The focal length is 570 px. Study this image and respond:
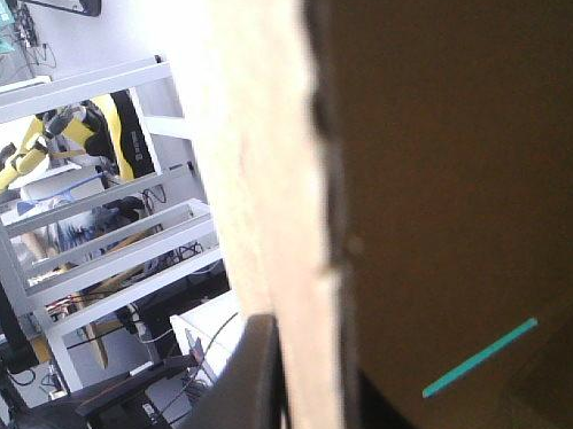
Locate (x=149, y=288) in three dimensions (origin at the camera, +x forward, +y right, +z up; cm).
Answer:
(203.2, -48.7, -26.4)

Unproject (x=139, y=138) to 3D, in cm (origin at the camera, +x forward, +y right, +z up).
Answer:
(315.5, -81.7, 42.6)

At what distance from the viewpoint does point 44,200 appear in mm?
3599

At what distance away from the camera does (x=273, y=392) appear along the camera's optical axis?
0.088 m

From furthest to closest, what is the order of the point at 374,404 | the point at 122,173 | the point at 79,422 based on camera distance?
1. the point at 122,173
2. the point at 79,422
3. the point at 374,404

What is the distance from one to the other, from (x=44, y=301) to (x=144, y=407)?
49.1 centimetres

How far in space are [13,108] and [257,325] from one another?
1.778 metres

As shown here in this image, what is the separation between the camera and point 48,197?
11.758ft

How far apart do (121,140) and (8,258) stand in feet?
4.855

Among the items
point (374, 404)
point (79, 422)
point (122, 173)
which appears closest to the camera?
point (374, 404)

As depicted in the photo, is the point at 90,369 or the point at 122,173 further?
the point at 122,173

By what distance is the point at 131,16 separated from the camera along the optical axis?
8.540 ft

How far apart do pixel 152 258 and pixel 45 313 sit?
39.7 cm

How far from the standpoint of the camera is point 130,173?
3221mm

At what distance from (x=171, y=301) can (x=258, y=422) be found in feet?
7.020

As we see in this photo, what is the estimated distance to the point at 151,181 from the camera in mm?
3072

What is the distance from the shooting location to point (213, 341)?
165.6 centimetres

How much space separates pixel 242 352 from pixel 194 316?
5.945 ft

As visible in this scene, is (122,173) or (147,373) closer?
(147,373)

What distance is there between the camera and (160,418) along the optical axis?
5.504 feet

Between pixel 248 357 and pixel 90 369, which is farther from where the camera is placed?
pixel 90 369

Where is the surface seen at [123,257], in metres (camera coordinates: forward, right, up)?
(1.982, -0.567, -0.150)

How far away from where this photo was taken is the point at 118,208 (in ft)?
11.566
